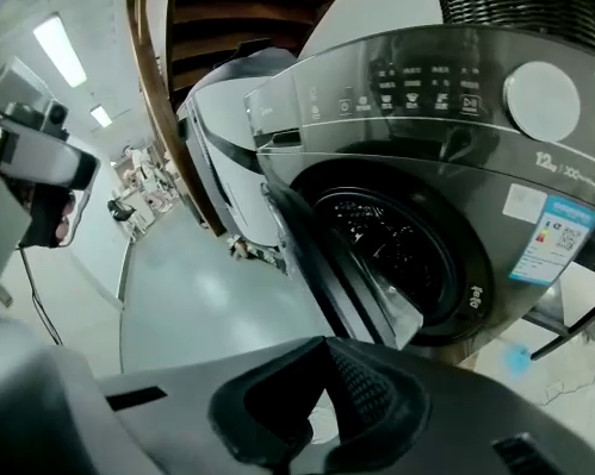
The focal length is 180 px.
sensor-to-dark grey washing machine near (448, 114) distance = 0.11 metres.
depth to point (187, 219) = 2.53 metres.
lens-to-point (379, 162) distance = 0.19 metres.
depth to point (270, 135) = 0.34 metres.
point (397, 98) observed depth = 0.14 metres.
lens-to-point (377, 213) distance = 0.25 metres.
farther item, point (205, 266) vs point (250, 339) = Point (205, 266).
